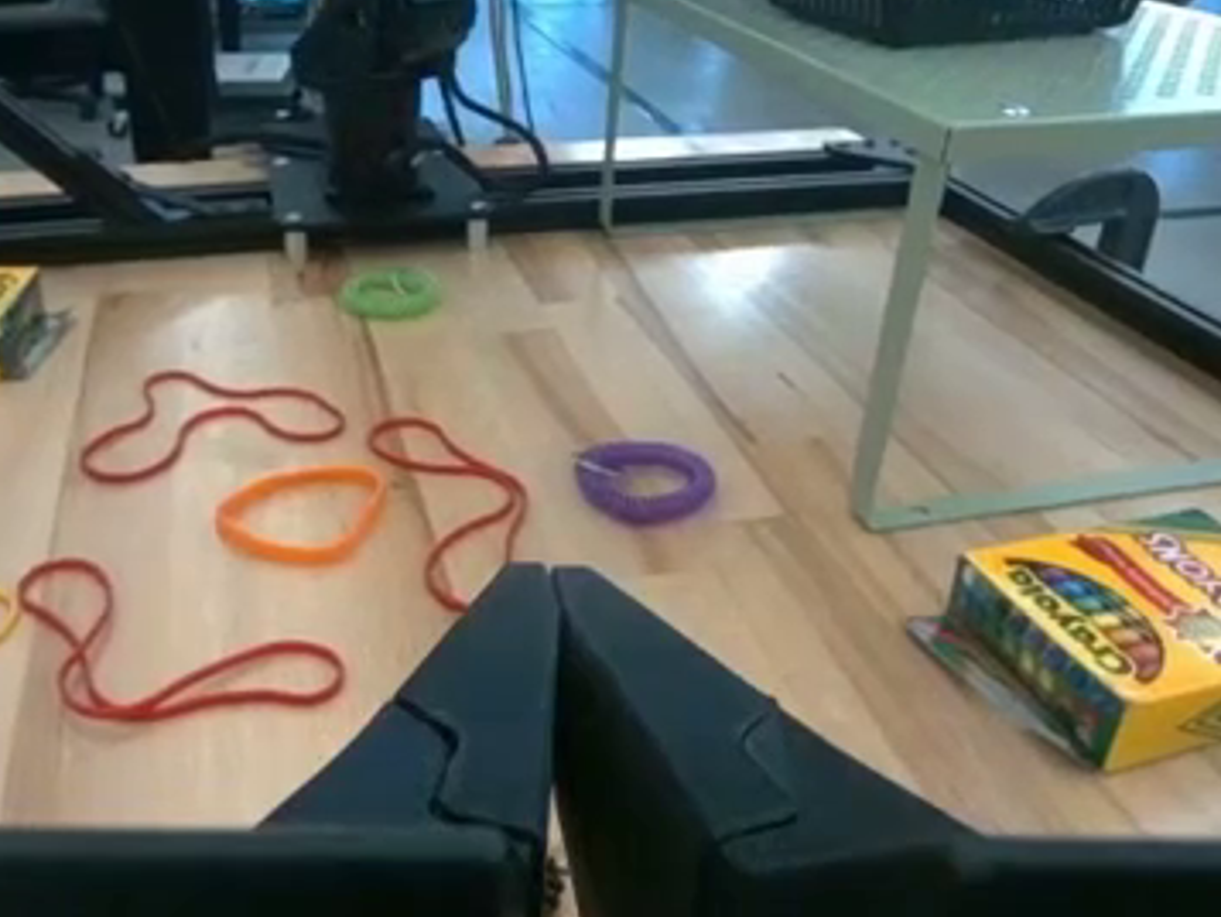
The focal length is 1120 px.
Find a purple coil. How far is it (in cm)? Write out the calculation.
Position in the image: (610, 460)
Endpoints: (579, 484), (713, 484)
Span in the image = 713 − 579 = 134 px
Real span ≈ 5.2 cm
Distance from the camera = focal length × real span ÷ span in the image = 1120 × 5.2 ÷ 134 = 43.5 cm
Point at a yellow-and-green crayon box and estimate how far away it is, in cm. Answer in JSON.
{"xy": [1178, 648], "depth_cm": 32.0}
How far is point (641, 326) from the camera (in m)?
0.568
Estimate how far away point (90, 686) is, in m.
0.341
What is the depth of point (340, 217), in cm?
64.4
